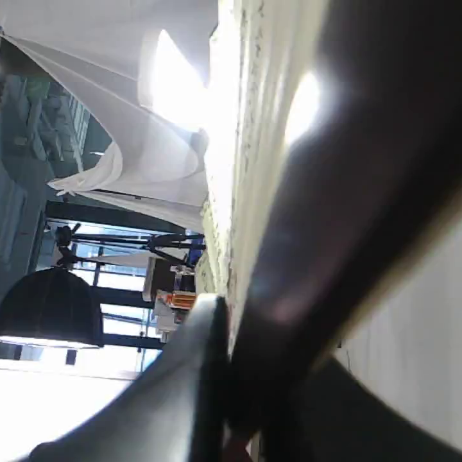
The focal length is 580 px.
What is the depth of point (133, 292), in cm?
464.1
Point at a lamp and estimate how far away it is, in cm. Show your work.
Position in the image: (49, 315)
Endpoints: (1, 303), (99, 310)
Span in the image = √((99 - 1)² + (310 - 303)²) = 98 px
Real span ≈ 68.3 cm
Depth = focal length × real span / span in the image = 580 × 68.3 / 98 = 404.2 cm
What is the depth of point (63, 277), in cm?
434.0
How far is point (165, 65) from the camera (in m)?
0.301
